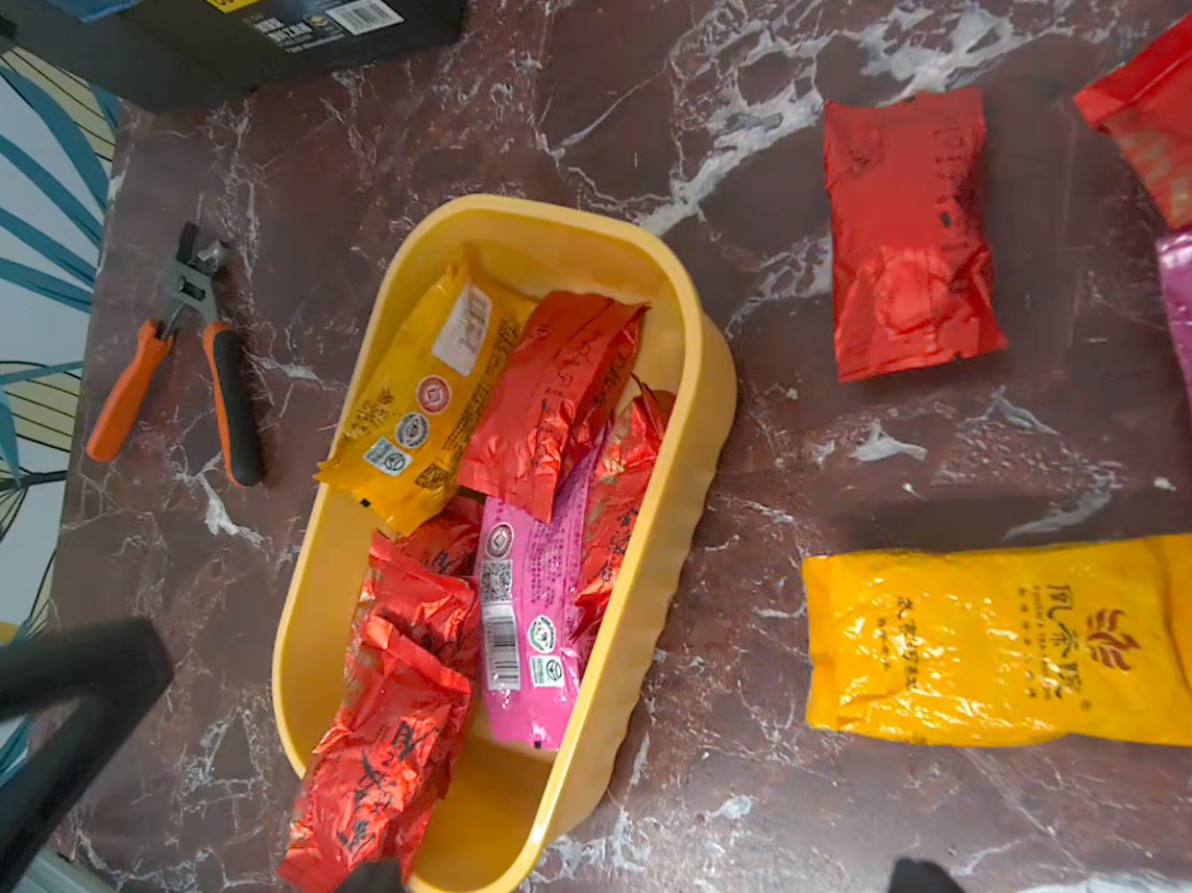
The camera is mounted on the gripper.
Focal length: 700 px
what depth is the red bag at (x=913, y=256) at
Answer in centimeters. 23.4 cm
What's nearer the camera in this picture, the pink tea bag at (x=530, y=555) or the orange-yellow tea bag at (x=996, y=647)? The orange-yellow tea bag
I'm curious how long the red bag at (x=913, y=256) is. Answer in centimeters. 9.2 cm
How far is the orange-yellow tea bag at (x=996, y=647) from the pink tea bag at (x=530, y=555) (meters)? 0.171 m
